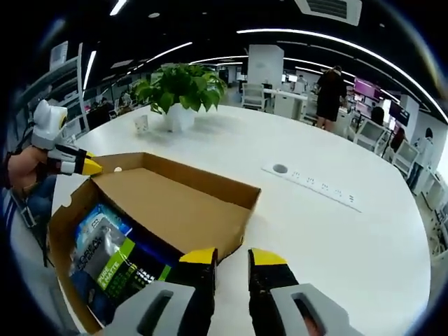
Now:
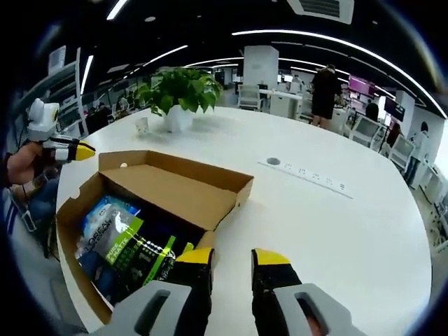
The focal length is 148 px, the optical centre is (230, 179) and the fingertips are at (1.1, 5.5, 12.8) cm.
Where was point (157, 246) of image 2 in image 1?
[150, 276]
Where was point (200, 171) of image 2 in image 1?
[200, 179]
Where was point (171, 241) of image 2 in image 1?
[165, 271]
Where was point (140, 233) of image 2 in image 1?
[131, 258]
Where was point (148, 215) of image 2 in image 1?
[140, 237]
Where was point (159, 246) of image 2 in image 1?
[153, 276]
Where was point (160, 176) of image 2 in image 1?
[157, 182]
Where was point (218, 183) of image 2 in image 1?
[219, 194]
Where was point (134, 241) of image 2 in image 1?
[125, 266]
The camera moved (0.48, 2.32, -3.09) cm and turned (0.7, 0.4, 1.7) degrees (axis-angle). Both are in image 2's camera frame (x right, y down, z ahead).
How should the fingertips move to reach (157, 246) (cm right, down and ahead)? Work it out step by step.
Same point in image 1: (150, 276)
Lens distortion: too large to triangulate
Depth: about 13.7 cm
Right of the camera: about -8.0 cm
Down from the camera: about 7.4 cm
Offset = (right, down, depth) - fingertips = (-8.0, 7.4, 13.7) - (1.1, 5.5, 12.8) = (-9.1, 1.9, 0.9) cm
Would closing now pinch that exact spot? no
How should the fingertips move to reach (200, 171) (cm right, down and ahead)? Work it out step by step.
Same point in image 1: (200, 179)
Lens distortion: small
Without the rotation = (200, 179) rotated by (-0.7, -0.4, -1.7) degrees = (199, 182)
Disparity in y = 182 - 171 = 11 px
Pixels from centre = 182 - 179 = 3 px
Depth = (focal length * move down - pixels from centre * move ahead) / disparity = (148 * 2.32 - 3 * (-3.09)) / 11 = (343.36 - (-9.27)) / 11 = 352.63 / 11 = 32.1 cm
Right of the camera: about -6.7 cm
Down from the camera: about -1.9 cm
Offset = (right, down, depth) - fingertips = (-6.7, -1.9, 32.1) - (1.1, 5.5, 12.8) = (-7.8, -7.4, 19.3) cm
Would closing now pinch that exact spot? no
